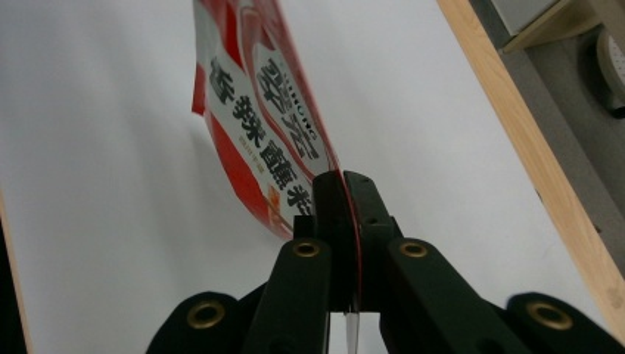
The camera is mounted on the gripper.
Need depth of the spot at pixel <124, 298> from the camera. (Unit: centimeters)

23.7cm

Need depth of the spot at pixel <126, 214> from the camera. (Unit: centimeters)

25.3cm

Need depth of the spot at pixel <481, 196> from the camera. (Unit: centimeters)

35.4cm

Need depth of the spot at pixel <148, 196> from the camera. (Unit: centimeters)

26.1cm

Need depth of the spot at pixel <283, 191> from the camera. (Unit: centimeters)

17.0cm

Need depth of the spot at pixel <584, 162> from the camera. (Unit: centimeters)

129.6cm

